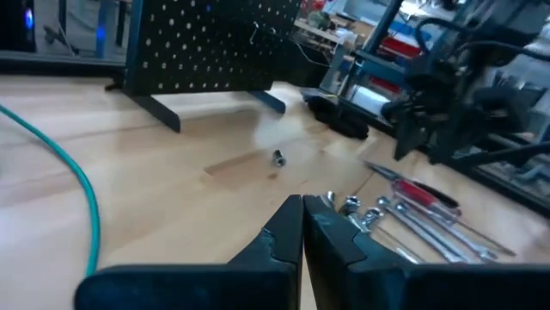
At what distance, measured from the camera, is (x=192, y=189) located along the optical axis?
0.831ft

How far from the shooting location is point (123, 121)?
309 mm

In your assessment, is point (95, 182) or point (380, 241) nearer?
point (95, 182)

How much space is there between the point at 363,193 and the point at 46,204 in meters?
0.33

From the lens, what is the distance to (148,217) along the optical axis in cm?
20.7

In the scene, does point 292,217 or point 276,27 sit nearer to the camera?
point 292,217

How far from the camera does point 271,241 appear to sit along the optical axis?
68 mm

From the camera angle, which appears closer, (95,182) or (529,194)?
(95,182)

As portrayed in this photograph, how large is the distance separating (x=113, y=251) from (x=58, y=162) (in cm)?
10.2

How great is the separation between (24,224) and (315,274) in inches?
7.29

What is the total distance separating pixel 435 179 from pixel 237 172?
1.362ft

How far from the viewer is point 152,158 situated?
0.27 metres

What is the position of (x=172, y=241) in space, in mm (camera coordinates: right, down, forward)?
(-75, 59, 197)

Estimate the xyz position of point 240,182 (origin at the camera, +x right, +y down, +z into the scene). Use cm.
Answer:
(-3.9, 2.5, 29.0)

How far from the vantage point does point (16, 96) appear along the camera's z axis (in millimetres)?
278

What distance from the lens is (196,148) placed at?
317 mm

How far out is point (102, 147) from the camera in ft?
0.84
